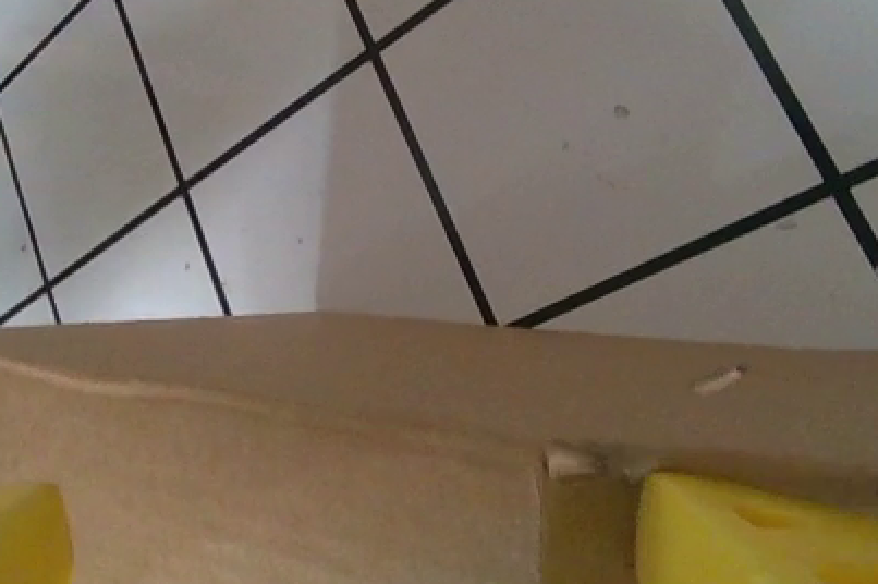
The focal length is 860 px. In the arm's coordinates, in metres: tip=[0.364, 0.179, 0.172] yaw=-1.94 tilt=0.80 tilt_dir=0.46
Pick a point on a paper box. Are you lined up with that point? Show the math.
Paper box: at (247, 504)
Spot straight below the gripper: (389, 508)
Offset right in the picture: about -0.022 m
Offset up in the picture: about -0.003 m
Picture right, in the arm's axes = (cos(yaw), sin(yaw)) = (cos(-1.94), sin(-1.94)) = (-0.361, -0.933)
Picture up, in the arm's axes = (-sin(yaw), cos(yaw)) = (0.933, -0.361)
Move = offset right * picture right + offset up * picture up = -0.022 * (-0.361, -0.933) + (-0.003) * (0.933, -0.361) = (0.005, 0.022) m
Goal = tip + move = (0.364, 0.179) + (0.005, 0.022) = (0.369, 0.201) m
Distance to move = sqrt(0.005^2 + 0.022^2) = 0.023 m
Lined up (within 0.02 m)? 0.023 >= 0.02, so no
